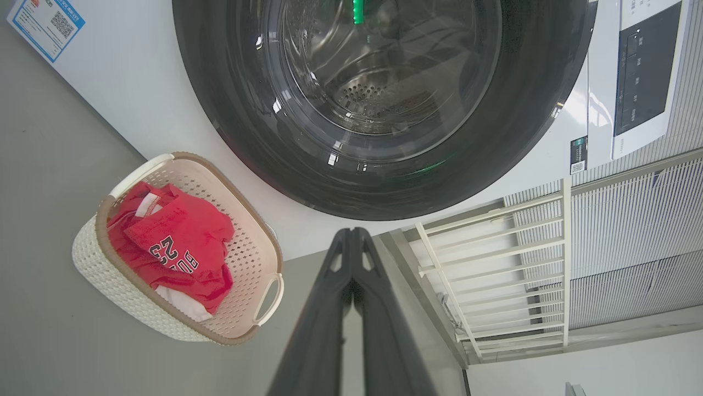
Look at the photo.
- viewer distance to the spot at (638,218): 1711 mm
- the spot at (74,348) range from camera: 343 mm
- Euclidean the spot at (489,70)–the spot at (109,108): 597 mm
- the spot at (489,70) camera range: 353 mm
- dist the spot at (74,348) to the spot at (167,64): 419 mm
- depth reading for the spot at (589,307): 2337 mm
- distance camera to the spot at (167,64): 378 mm
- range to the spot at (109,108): 429 mm
